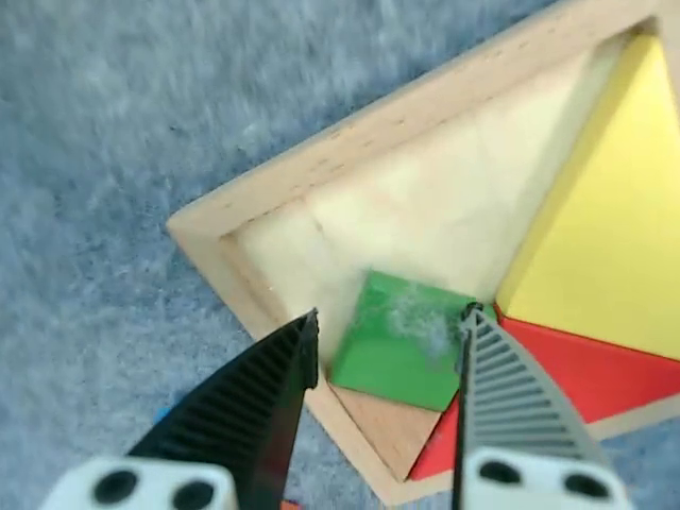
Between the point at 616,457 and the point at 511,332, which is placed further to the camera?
the point at 616,457

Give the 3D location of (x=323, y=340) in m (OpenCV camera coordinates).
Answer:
(-0.005, 0.025, 0.138)

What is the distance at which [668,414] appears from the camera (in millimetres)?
141

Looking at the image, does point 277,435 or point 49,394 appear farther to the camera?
point 49,394

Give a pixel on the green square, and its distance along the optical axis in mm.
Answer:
[398,343], 128 mm

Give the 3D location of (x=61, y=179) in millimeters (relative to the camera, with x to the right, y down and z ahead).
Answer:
(-68, -18, 118)

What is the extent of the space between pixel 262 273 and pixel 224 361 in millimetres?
36

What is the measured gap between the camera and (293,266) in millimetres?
126

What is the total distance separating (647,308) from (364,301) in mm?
71

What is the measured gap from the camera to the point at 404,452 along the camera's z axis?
151 mm

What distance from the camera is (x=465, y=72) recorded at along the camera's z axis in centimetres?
9.6

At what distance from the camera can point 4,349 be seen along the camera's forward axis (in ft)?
0.474

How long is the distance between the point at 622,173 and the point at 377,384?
0.080 metres

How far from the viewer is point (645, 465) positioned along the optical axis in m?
0.163

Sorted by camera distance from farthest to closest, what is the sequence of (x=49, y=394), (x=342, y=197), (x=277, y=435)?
(x=49, y=394), (x=342, y=197), (x=277, y=435)

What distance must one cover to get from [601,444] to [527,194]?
9.7 centimetres

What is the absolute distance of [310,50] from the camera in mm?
103

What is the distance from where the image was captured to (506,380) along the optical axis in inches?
3.77
